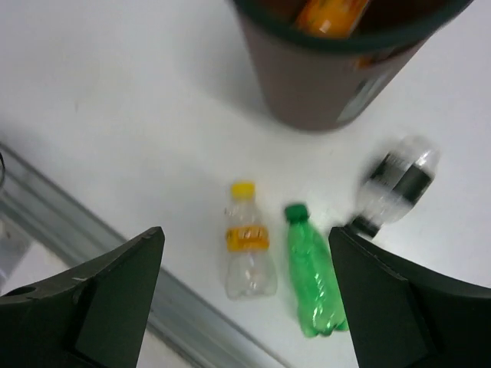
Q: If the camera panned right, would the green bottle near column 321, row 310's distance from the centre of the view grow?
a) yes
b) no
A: b
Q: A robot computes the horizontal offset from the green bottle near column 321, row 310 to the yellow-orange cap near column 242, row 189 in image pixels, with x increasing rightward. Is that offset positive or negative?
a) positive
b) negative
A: b
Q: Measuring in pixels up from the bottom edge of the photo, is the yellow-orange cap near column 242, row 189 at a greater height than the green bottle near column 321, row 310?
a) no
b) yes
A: b
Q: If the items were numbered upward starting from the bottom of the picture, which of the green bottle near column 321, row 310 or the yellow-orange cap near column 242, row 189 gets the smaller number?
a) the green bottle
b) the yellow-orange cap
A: a
